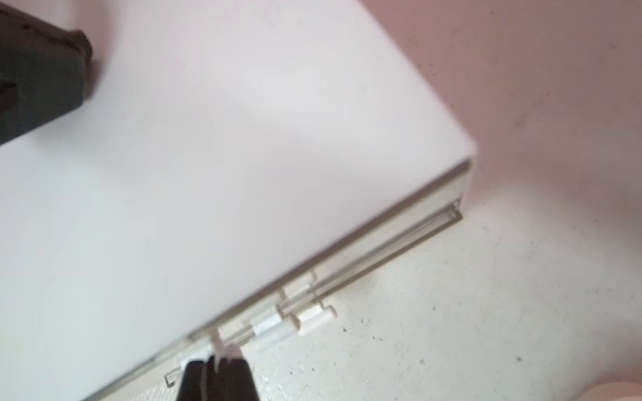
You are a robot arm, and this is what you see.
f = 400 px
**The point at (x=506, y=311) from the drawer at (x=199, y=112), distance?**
166 mm.

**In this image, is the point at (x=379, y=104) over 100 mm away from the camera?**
Nope.

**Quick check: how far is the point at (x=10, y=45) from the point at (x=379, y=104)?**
75 mm.

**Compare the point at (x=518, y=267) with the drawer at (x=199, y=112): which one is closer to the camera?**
The drawer at (x=199, y=112).

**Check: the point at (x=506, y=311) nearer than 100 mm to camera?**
Nope.

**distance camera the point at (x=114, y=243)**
85 mm.

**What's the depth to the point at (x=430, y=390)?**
202 mm.

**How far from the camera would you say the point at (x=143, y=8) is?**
88 mm.

